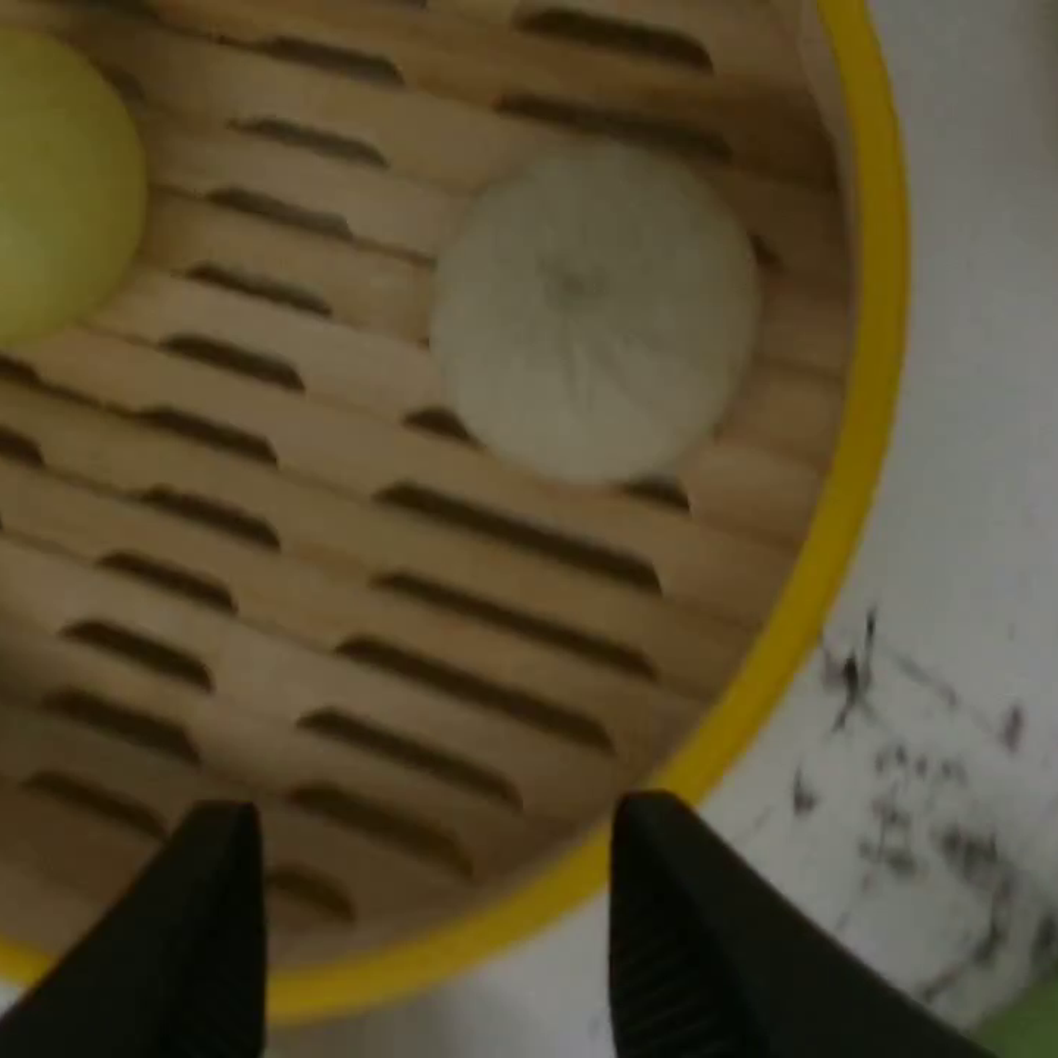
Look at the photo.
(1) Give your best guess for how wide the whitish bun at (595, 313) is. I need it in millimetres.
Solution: 55 millimetres
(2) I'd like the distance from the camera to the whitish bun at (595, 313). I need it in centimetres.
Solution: 22.4 centimetres
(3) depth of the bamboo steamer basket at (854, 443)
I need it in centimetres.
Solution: 20.0 centimetres
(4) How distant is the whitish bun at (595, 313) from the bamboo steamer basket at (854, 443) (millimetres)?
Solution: 48 millimetres
